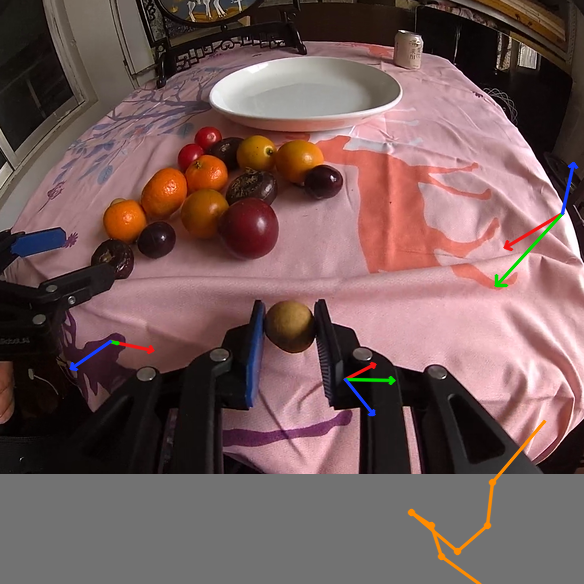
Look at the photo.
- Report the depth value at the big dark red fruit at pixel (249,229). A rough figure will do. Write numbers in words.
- fifteen centimetres
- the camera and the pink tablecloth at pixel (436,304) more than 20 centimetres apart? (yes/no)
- no
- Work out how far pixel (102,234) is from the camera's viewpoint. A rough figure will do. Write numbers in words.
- twenty centimetres
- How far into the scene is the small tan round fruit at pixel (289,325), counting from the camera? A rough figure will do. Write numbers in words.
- ten centimetres
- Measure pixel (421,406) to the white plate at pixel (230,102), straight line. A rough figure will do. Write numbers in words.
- thirty-six centimetres
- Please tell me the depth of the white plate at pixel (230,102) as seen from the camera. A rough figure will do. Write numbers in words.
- thirty centimetres
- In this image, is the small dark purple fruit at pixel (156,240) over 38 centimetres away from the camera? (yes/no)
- no
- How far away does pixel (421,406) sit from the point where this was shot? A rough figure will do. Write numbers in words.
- six centimetres
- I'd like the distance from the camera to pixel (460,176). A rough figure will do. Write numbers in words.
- twenty centimetres
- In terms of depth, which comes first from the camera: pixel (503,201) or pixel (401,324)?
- pixel (401,324)
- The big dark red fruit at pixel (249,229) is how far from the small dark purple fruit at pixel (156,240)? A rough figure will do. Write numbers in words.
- seven centimetres
